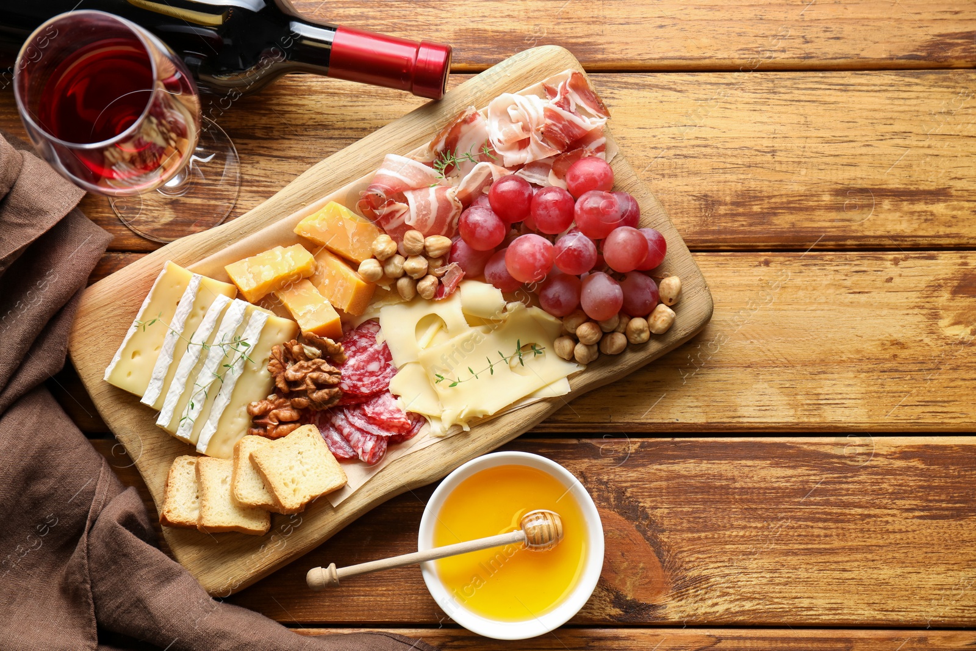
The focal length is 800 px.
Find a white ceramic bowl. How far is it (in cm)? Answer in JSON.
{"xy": [552, 614], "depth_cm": 48.7}
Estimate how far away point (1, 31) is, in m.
0.50
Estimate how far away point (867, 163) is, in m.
0.56
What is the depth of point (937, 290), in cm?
55.0
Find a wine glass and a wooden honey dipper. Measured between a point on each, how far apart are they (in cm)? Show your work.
Wine glass: pixel (125, 123), depth ≈ 46.7 cm
Wooden honey dipper: pixel (528, 534), depth ≈ 47.7 cm
Offset across the image ≈ 34.0 cm
Depth offset = 47.7 − 46.7 = 1.0 cm
Total distance = √(offset across the image² + depth offset²) = √(34.0² + 1.0²) = 34.0 cm
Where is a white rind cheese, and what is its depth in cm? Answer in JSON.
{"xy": [247, 390], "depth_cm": 51.4}
